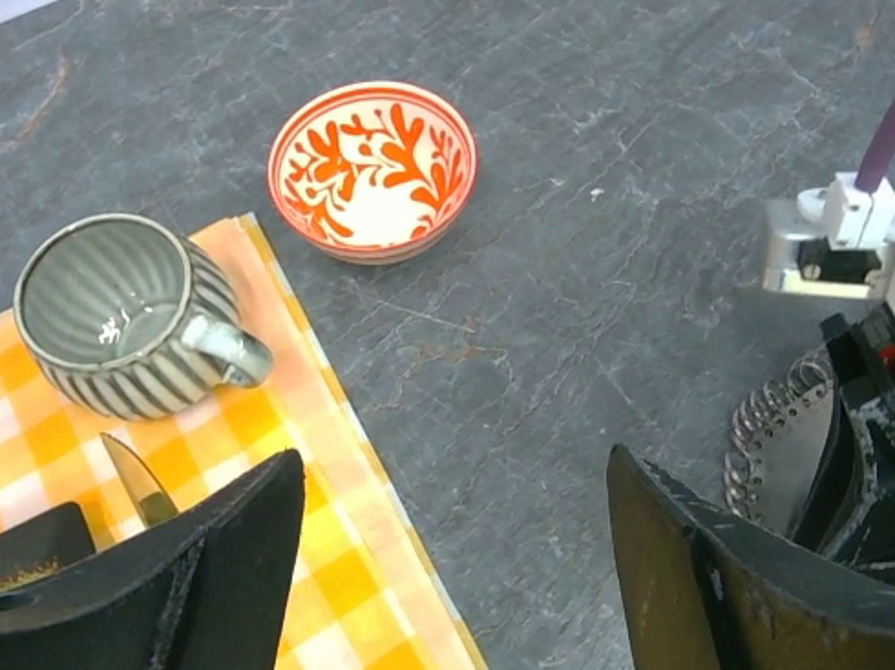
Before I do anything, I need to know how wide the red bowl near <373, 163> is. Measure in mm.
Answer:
112 millimeters wide.
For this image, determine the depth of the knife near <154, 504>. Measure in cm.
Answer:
Its depth is about 38 centimeters.
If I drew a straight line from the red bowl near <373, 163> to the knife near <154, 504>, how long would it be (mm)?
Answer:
Just about 233 millimeters.
